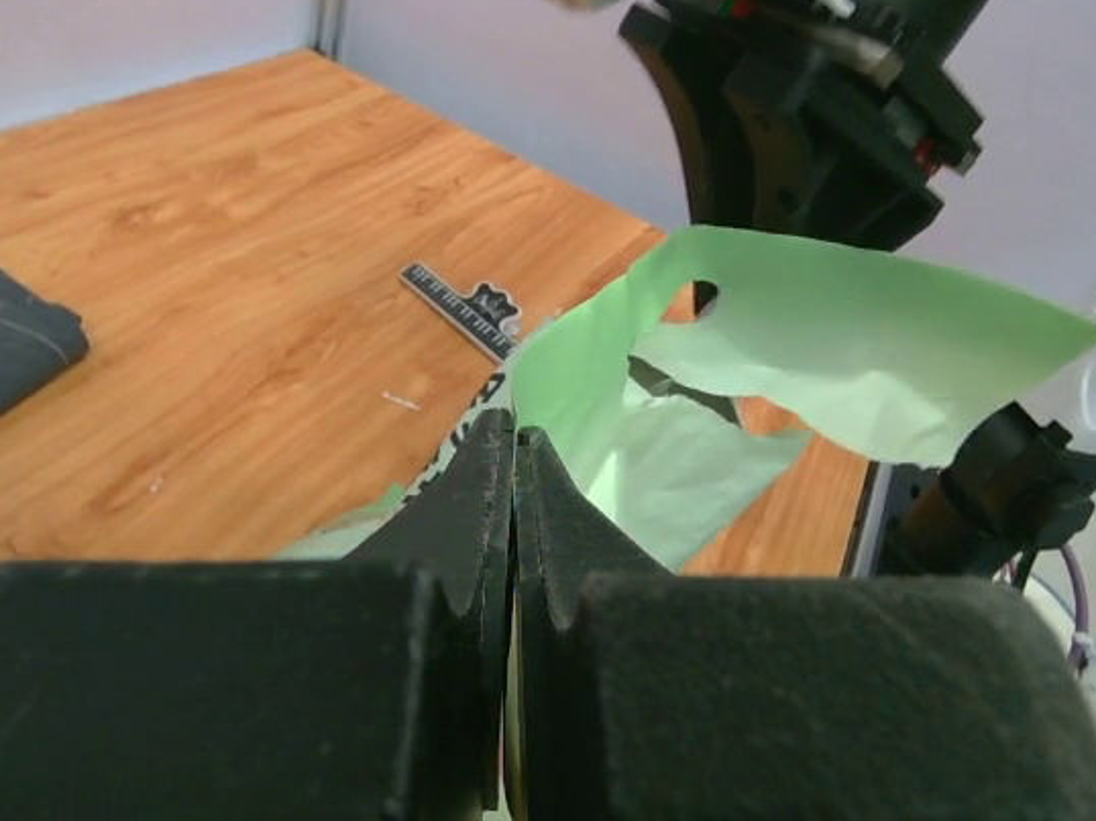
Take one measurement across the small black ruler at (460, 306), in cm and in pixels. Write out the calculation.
Real size ≈ 4.1 cm
Endpoints: (448, 321), (482, 281)
Apparent size = √((482 - 448)² + (321 - 281)²) = 52 px
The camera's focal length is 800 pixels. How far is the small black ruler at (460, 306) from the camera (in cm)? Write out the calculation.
Depth = focal length × real size / apparent size = 800 × 4.1 / 52 = 63.1 cm
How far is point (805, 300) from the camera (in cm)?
22.3
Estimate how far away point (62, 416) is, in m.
0.442
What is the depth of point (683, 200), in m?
0.822
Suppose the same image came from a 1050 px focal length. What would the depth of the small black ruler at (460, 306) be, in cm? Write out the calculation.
Depth = focal length × real size / apparent size = 1050 × 4.1 / 52 = 82.8 cm
